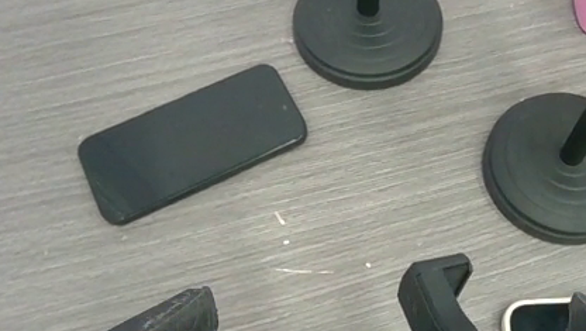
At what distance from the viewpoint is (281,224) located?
41.1 cm

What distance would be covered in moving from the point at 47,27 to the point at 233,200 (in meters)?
0.21

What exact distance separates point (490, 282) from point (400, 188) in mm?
89

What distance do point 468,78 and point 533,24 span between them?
75 millimetres

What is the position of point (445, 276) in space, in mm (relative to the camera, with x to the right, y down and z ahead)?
(55, 40, 210)

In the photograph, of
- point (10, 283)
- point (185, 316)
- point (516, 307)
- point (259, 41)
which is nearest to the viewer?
point (185, 316)

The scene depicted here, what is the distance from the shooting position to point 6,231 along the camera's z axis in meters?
0.43

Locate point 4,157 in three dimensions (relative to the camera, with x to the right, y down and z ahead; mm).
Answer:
(-194, -4, 459)

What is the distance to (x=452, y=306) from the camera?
0.20 metres

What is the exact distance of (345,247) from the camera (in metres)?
0.40

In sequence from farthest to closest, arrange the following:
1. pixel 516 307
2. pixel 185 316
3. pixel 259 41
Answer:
pixel 259 41
pixel 516 307
pixel 185 316

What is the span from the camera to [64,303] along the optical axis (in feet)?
1.33

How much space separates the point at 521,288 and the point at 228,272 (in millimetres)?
190

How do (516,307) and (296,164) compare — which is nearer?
(516,307)

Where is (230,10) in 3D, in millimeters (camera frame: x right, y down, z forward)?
(-45, -118, 499)

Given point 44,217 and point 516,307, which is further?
point 44,217

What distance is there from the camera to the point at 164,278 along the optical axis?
40.4cm

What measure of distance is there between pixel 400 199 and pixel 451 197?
0.04 metres

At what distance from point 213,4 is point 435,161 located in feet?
0.71

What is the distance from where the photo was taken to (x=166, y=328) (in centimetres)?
12.2

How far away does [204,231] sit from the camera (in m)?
0.41

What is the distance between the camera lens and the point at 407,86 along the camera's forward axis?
0.45m
